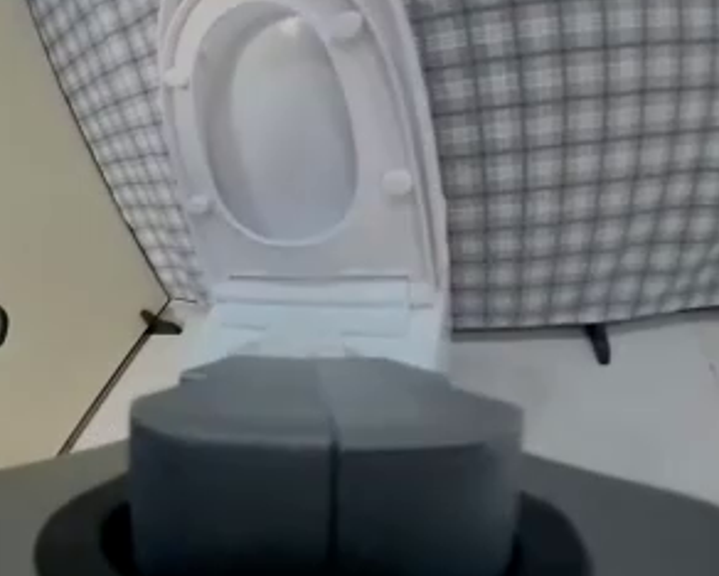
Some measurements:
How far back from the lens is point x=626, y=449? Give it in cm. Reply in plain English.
Roughly 68.9 centimetres.
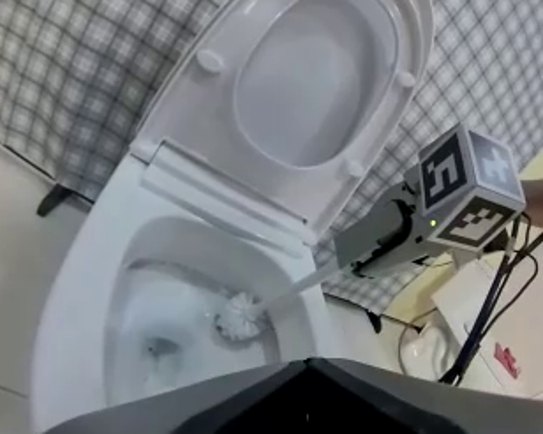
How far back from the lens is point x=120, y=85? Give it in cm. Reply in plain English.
Roughly 59.7 centimetres.
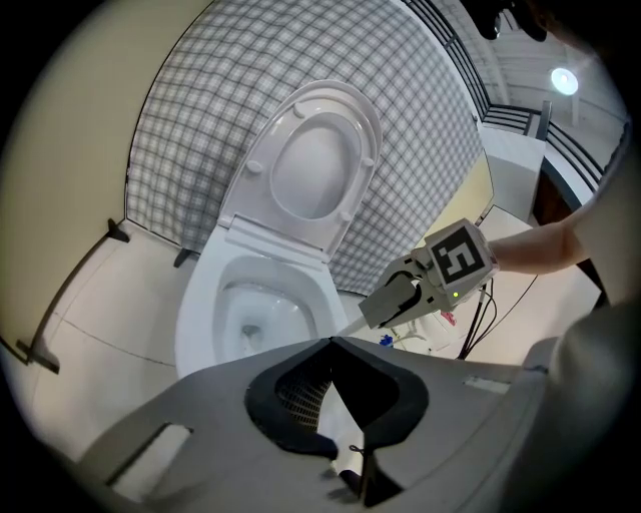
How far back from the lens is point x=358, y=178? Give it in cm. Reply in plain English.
Roughly 43.8 centimetres.
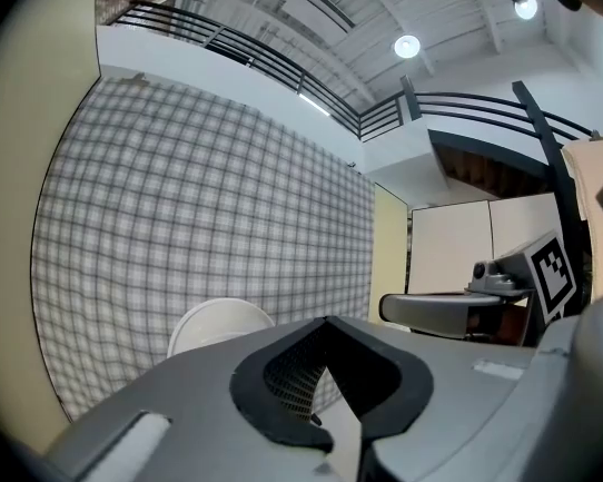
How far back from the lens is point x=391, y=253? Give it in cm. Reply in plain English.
Roughly 141.5 centimetres.
